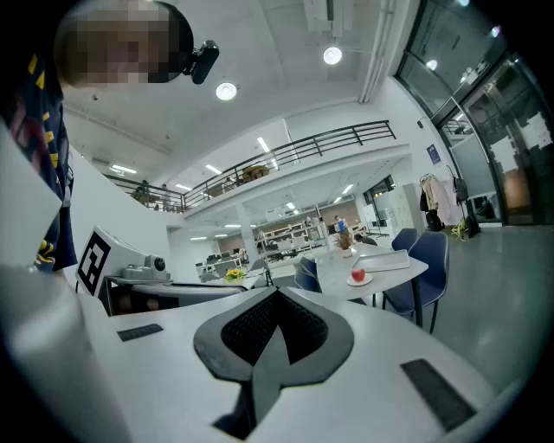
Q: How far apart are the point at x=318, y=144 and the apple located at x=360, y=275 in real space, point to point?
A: About 3.78 metres apart.
